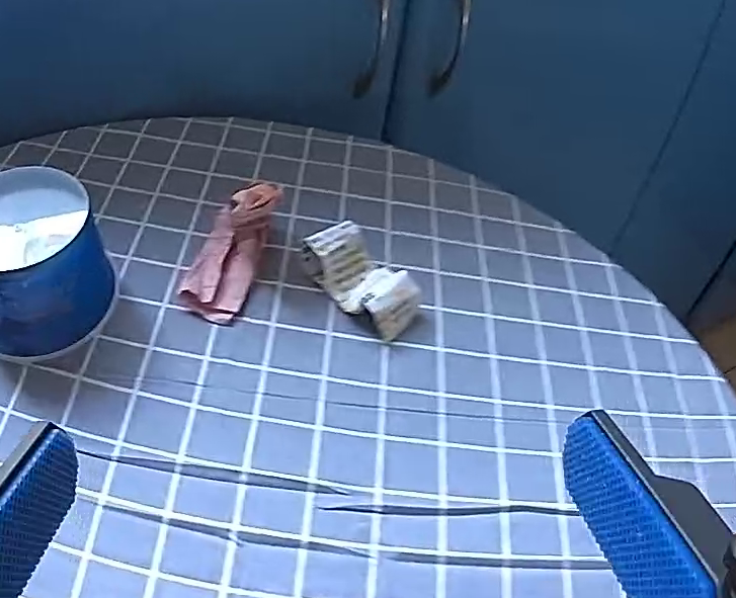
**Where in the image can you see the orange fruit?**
I can't spot any orange fruit.

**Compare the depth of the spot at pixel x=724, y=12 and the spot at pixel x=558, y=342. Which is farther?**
the spot at pixel x=724, y=12

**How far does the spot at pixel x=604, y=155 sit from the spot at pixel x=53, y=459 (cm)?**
approx. 64.6 centimetres

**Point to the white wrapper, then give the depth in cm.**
x=365, y=278, 31.2 centimetres

